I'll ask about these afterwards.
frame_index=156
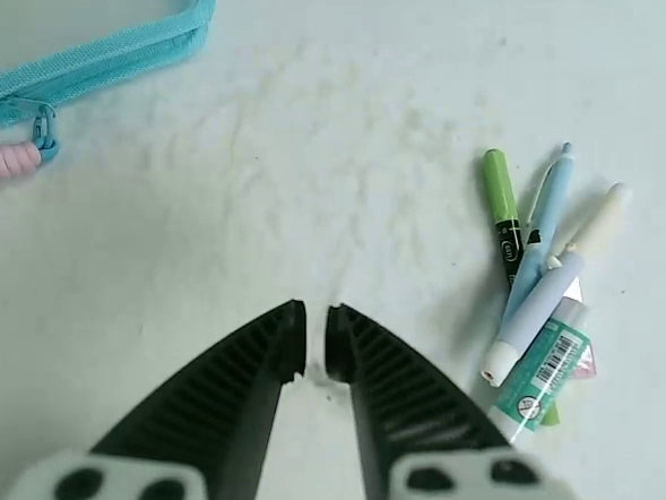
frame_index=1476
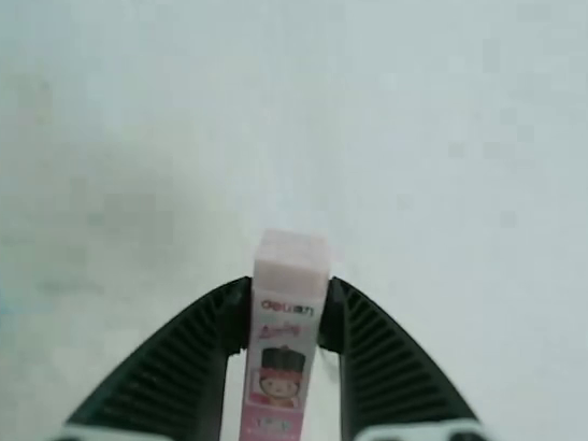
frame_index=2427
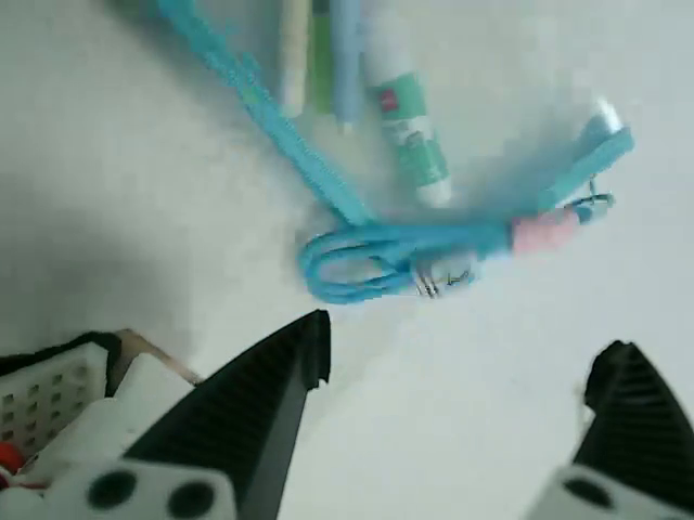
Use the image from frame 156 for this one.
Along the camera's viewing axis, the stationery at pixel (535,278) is 23.6 cm out.
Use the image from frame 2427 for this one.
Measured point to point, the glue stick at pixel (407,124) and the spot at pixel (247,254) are 9.7 cm apart.
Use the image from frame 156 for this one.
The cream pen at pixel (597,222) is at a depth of 26.7 cm.
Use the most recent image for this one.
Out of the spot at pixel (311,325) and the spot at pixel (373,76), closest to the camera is the spot at pixel (311,325).
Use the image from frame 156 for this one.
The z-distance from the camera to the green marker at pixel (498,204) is 25.9 cm.
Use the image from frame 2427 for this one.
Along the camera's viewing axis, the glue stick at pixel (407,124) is 22.9 cm out.
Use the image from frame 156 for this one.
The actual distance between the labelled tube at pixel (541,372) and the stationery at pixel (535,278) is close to 4.4 cm.
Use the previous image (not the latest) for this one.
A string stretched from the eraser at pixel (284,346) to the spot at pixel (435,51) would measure 15.1 cm.
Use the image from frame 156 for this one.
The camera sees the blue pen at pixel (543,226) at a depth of 25.2 cm.
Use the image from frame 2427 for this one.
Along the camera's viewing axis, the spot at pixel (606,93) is 25.3 cm out.
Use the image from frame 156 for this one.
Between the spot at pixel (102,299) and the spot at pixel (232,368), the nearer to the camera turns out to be the spot at pixel (232,368).
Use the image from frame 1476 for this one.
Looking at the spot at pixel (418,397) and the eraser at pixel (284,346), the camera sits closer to the spot at pixel (418,397).
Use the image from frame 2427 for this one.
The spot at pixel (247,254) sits 23.2 cm from the camera.
